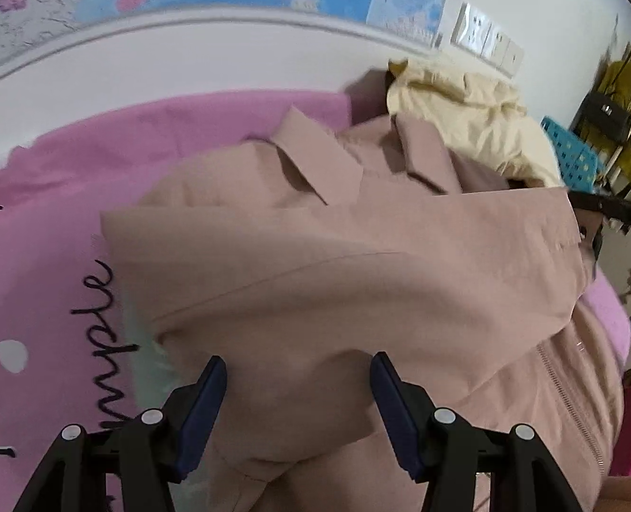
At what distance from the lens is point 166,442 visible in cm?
5.8

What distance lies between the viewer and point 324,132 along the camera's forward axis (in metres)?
0.27

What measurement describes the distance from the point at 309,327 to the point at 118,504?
145 millimetres

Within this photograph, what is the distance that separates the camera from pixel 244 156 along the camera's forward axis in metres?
0.23

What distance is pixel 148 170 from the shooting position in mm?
268

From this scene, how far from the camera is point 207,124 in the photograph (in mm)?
309

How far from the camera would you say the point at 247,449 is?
0.323ft

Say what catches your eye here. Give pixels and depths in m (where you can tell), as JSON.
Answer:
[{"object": "pink sheet", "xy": [35, 292]}, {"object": "pink bedspread", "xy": [35, 254]}, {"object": "blue basket", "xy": [572, 154]}, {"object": "tan jacket", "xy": [344, 268], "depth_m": 0.123}]

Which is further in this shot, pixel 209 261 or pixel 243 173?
pixel 243 173

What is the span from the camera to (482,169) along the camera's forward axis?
1.034 feet

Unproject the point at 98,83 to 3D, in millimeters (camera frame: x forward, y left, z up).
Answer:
(211, 230, 199)

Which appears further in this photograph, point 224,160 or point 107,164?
point 107,164

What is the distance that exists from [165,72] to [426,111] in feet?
1.11

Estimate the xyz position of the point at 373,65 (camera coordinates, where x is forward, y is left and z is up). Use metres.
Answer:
(0.358, -0.089, 0.284)

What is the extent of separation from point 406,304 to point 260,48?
0.33m

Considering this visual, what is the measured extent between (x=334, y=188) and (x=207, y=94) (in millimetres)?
206

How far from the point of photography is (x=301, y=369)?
0.373 feet

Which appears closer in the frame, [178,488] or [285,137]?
[178,488]
